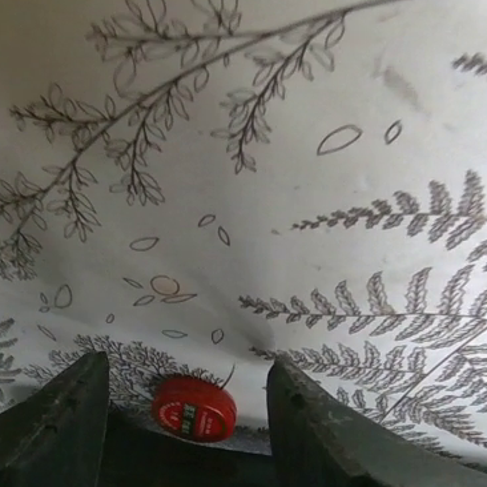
The breadth of the lid at [192, 407] is about 0.025 m.
Seen from the camera, the lid at [192, 407] lies at a depth of 0.173 m.
